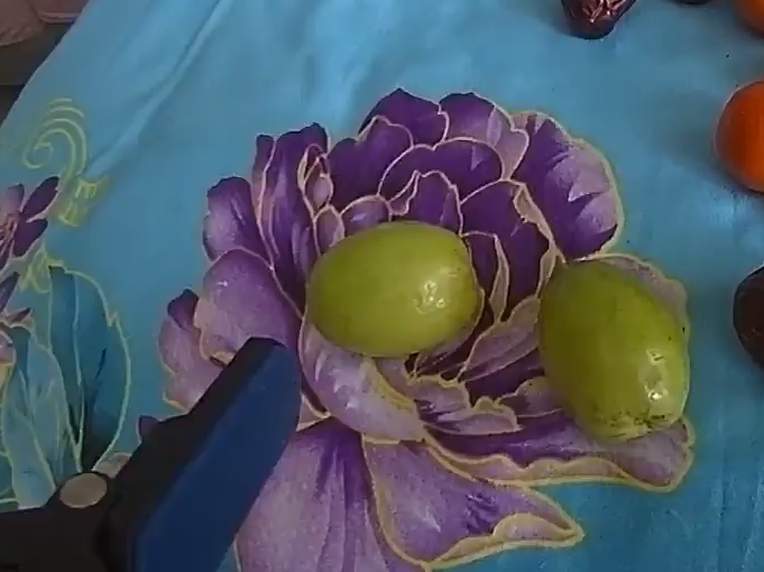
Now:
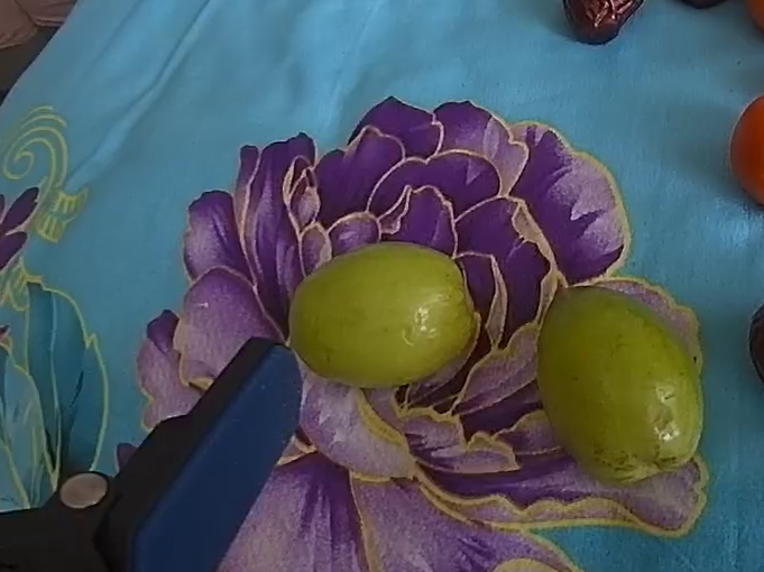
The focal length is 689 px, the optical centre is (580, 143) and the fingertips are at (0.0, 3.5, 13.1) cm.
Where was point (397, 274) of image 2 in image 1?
[408, 250]
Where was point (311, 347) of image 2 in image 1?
[329, 317]
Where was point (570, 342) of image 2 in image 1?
[569, 310]
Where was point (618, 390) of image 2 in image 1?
[613, 354]
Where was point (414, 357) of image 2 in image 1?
[424, 325]
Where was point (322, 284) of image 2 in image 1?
[337, 260]
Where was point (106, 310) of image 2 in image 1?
[127, 290]
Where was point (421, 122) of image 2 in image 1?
[427, 112]
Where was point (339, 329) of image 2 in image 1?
[356, 299]
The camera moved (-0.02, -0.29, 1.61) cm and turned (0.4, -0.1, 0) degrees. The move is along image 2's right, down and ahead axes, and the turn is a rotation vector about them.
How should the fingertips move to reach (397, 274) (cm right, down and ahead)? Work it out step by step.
In image 1: (408, 250)
Lens distortion: too large to triangulate
Depth by eye: about 17.0 cm
Right of the camera: about -4.7 cm
Down from the camera: about 3.4 cm
From the fingertips = (right, down, depth) - fingertips = (-4.7, 3.4, 17.0) - (0.0, 3.5, 13.1) = (-4.7, -0.1, 3.9) cm
If I closed now, would that point be between the fingertips? no
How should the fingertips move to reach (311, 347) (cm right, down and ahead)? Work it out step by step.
In image 1: (329, 317)
Lens distortion: too large to triangulate
Depth by eye: about 16.7 cm
Right of the camera: about -7.1 cm
Down from the camera: about 5.4 cm
From the fingertips = (right, down, depth) - fingertips = (-7.1, 5.4, 16.7) - (0.0, 3.5, 13.1) = (-7.1, 1.9, 3.6) cm
If I closed now, would that point be between the fingertips? no
